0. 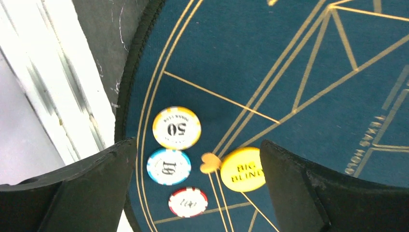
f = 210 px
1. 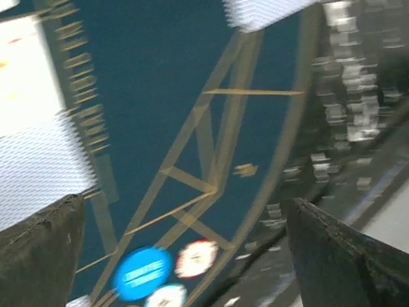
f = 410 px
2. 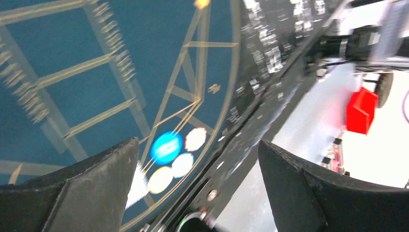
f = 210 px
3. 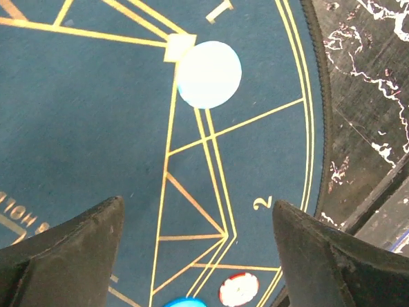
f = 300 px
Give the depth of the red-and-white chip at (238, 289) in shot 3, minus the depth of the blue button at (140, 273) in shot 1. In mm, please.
-59 millimetres
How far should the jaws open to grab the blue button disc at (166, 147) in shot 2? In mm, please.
About 61 millimetres
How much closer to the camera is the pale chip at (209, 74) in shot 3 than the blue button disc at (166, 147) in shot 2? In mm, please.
139 millimetres
